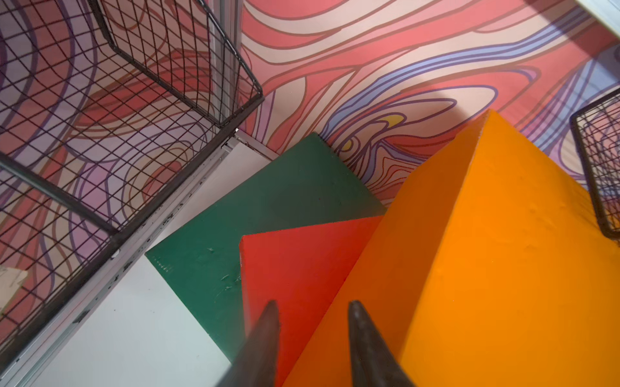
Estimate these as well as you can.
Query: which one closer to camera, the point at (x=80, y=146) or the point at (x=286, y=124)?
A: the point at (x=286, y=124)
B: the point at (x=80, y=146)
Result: B
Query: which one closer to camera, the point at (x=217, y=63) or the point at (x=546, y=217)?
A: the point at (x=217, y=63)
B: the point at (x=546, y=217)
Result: B
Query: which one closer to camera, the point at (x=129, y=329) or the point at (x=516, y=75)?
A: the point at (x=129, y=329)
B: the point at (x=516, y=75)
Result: B
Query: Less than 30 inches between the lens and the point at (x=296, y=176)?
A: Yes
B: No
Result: A
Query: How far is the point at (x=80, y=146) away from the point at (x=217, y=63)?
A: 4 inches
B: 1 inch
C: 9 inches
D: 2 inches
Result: C
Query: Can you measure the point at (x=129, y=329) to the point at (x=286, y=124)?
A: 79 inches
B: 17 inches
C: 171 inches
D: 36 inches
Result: B
